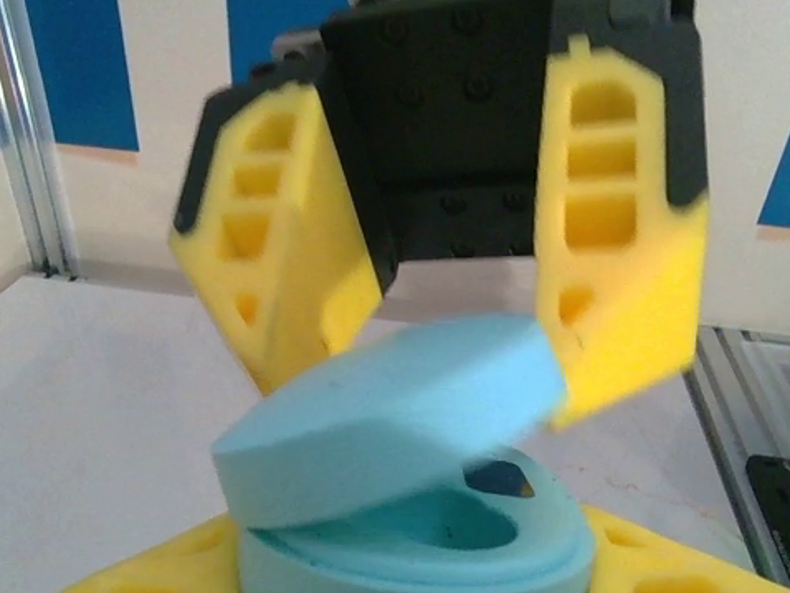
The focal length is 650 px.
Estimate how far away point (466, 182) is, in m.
0.16
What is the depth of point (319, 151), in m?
0.13
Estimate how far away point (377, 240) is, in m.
0.16
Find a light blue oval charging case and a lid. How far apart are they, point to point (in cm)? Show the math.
Light blue oval charging case: at (415, 560), depth ≈ 5.8 cm
Lid: at (385, 420), depth ≈ 6.3 cm
Gap across the image ≈ 1.2 cm
Depth gap = 6.3 − 5.8 = 0.5 cm
Total distance = √(gap across the image² + depth gap²) = √(1.2² + 0.5²) = 1.3 cm
